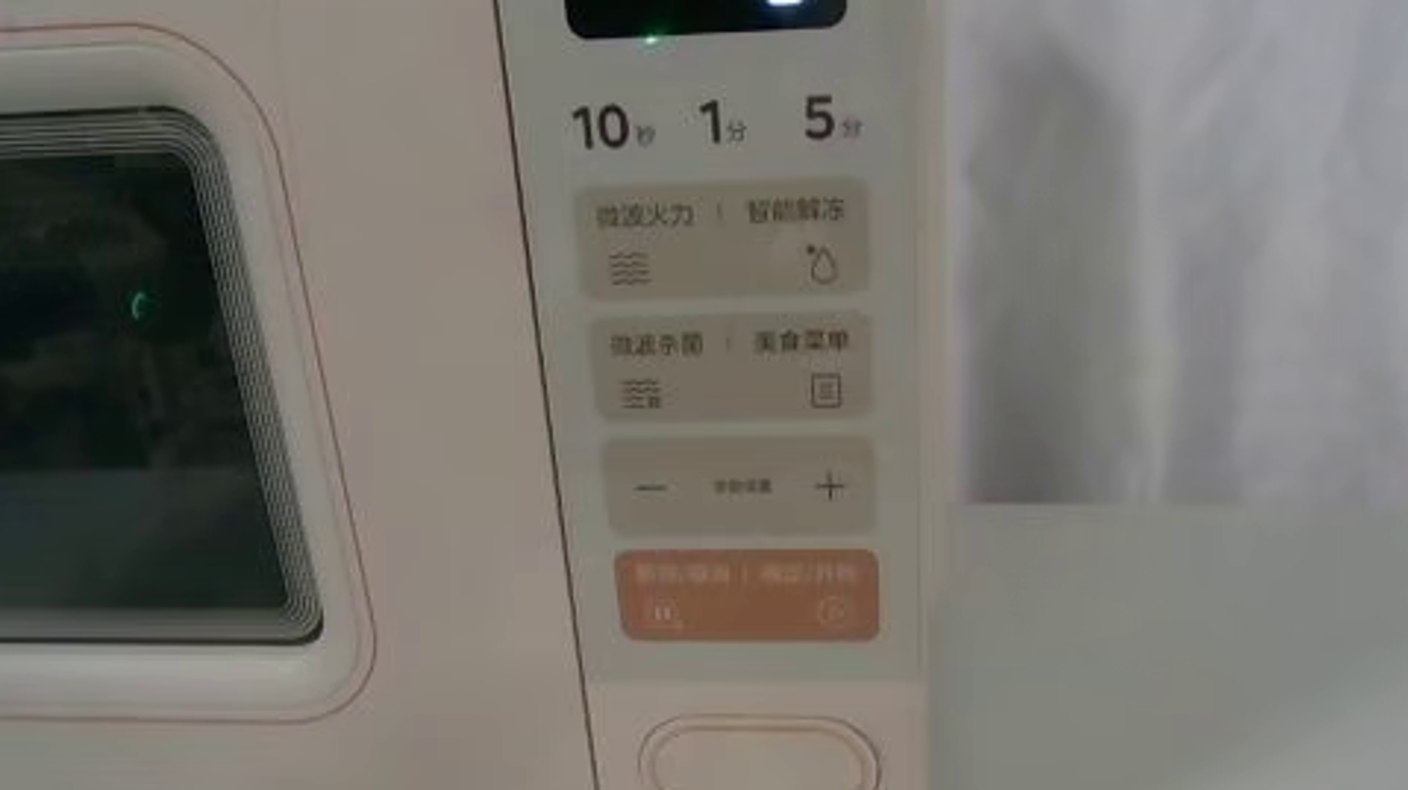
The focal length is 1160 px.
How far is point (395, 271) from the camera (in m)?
0.239
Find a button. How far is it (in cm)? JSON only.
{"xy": [709, 765], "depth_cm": 27.9}
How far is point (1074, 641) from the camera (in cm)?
40.6
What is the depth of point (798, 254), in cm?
22.9
